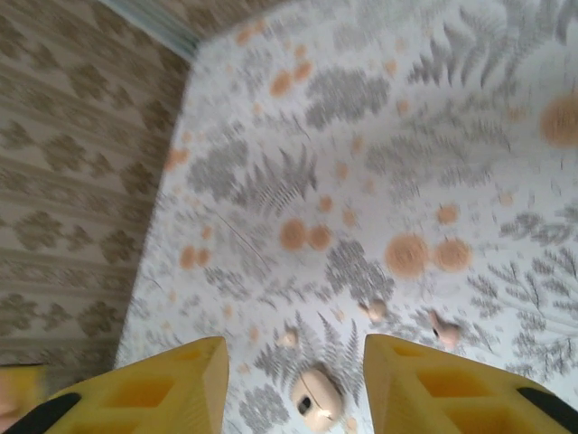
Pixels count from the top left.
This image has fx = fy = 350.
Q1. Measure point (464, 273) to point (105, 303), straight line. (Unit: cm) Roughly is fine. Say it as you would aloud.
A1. sixty-five centimetres

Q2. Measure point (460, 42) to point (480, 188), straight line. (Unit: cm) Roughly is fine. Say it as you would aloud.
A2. sixteen centimetres

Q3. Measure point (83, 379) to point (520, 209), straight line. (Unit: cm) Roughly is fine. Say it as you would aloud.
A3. seventy-six centimetres

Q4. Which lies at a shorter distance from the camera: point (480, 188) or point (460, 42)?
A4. point (480, 188)

